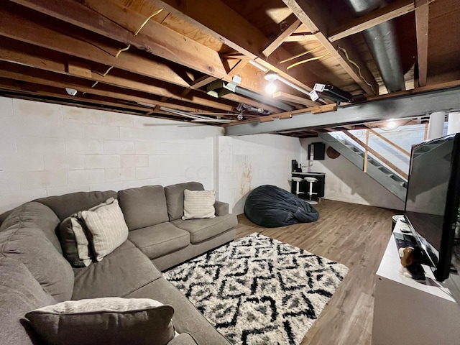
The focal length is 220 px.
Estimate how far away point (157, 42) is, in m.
1.218
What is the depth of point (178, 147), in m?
2.991
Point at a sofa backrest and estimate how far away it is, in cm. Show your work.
Pixel: (75, 202)
Opposite edges: (34, 200), (116, 195)
Span in pixels = √((116 - 34)² + (200 - 195)²) = 82 px
Actual span ≈ 73.1 cm
Distance = focal length × actual span / span in pixels = 220 × 73.1 / 82 = 196.1 cm
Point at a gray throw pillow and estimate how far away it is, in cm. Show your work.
Pixel: (106, 227)
Opposite edges: (101, 259), (105, 202)
Span in pixels = √((105 - 101)² + (259 - 202)²) = 57 px
Actual span ≈ 44.8 cm
Distance = focal length × actual span / span in pixels = 220 × 44.8 / 57 = 172.9 cm
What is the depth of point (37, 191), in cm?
202.7
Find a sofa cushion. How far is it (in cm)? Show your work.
Pixel: (115, 274)
Opposite edges: (73, 288), (151, 262)
Span in pixels = √((151 - 73)² + (288 - 262)²) = 82 px
Actual span ≈ 54.5 cm
Distance = focal length × actual span / span in pixels = 220 × 54.5 / 82 = 146.2 cm
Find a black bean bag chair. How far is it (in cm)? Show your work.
Pixel: (277, 208)
Opposite edges: (246, 203), (318, 214)
Span in pixels = √((318 - 246)² + (214 - 203)²) = 73 px
Actual span ≈ 112.4 cm
Distance = focal length × actual span / span in pixels = 220 × 112.4 / 73 = 338.7 cm
